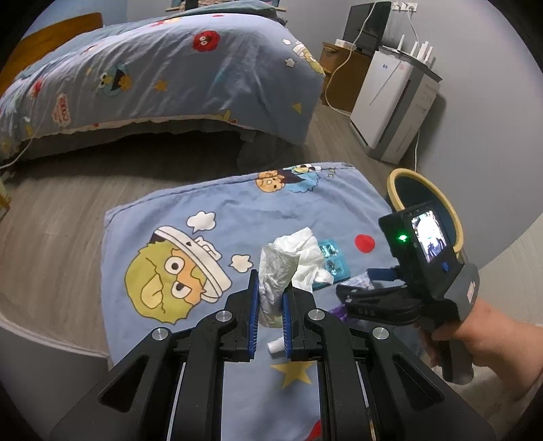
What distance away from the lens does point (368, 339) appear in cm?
6.3

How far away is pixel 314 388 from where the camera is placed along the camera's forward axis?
0.191 metres

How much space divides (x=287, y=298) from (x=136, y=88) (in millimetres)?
710

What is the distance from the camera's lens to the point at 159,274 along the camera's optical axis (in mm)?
244

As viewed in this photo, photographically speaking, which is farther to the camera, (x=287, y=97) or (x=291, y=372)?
(x=287, y=97)

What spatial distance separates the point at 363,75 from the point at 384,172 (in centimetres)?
83.2

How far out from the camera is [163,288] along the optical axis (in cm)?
23.6

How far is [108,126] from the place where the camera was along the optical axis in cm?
50.9

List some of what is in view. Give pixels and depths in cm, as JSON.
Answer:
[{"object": "blue cartoon cloth", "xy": [204, 190], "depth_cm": 33.8}, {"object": "bed", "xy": [169, 67], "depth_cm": 41.9}, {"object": "teal blister pack", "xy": [334, 259], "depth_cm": 29.8}, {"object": "crumpled white tissue", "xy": [276, 264], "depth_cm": 10.2}, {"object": "white appliance", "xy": [390, 109], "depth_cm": 76.1}]

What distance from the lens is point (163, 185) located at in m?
0.633

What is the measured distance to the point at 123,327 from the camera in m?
0.190

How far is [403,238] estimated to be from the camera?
15.2 cm

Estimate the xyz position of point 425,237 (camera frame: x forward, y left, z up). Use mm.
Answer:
(150, -137, -12)

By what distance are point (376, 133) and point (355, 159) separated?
7.50 inches

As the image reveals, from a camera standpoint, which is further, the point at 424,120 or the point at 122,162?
the point at 424,120

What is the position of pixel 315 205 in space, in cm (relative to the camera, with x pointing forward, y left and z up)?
(36.5, -7.7, 3.4)

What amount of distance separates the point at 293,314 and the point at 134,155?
2.969ft

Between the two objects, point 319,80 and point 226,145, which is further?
point 226,145
